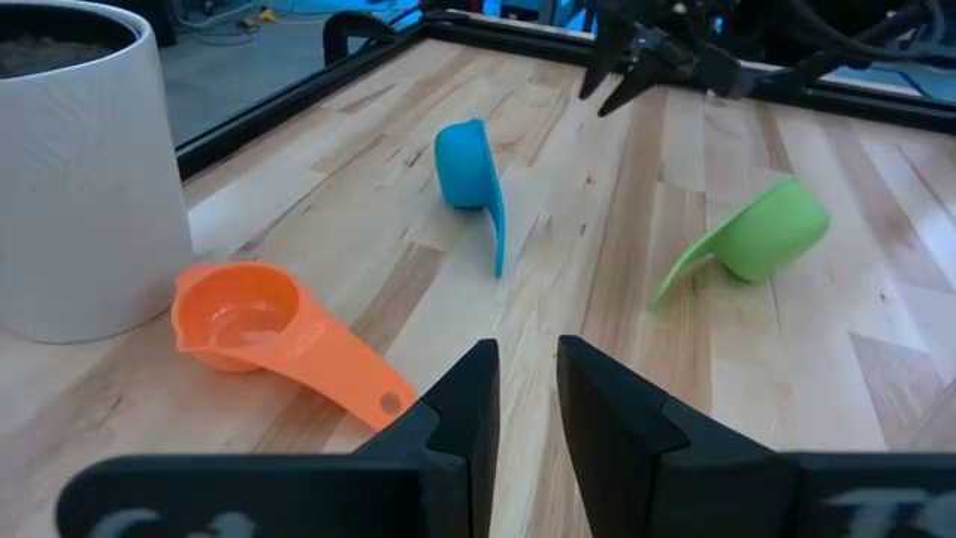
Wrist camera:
1. Is the orange cup at 250,320 inside 0.1 meters of the manipulator's finger tips? Yes or no?
no
2. Does reaching the light blue cup at 469,184 mean moving the hand left or right?
left
3. whats the distance gripper tips -> the white plant pot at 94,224
0.228 meters
4. Along the tool's pointing axis, how far past the tip is the light blue cup at 469,184?
0.257 meters
